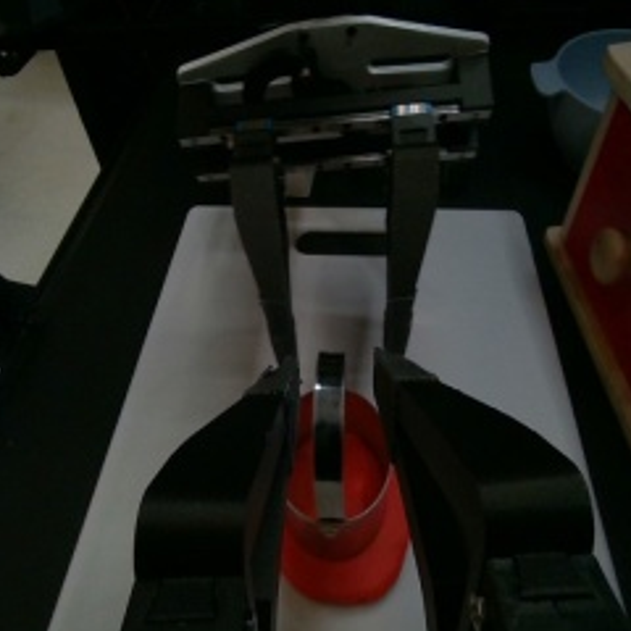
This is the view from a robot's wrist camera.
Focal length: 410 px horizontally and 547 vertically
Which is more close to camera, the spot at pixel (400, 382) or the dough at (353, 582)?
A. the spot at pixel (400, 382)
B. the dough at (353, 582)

A

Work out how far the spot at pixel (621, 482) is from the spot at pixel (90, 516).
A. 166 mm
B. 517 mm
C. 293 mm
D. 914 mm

C

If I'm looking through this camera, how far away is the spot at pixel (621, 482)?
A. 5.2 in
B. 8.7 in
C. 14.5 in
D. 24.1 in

B

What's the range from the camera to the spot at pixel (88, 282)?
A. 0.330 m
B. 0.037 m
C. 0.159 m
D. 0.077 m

A

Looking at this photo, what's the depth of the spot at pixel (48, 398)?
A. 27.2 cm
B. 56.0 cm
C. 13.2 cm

A

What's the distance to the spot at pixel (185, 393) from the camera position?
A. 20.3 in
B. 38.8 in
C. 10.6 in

C

